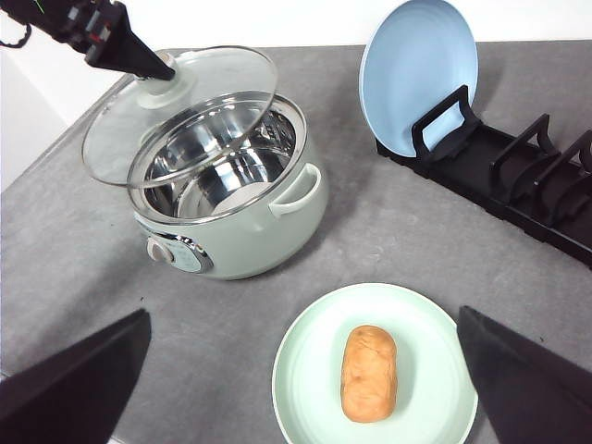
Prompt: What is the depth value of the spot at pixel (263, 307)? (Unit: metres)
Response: about 0.52 m

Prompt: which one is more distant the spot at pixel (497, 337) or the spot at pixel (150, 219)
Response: the spot at pixel (150, 219)

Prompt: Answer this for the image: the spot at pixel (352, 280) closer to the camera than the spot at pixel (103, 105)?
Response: yep

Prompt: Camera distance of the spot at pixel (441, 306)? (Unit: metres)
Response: about 0.46 m

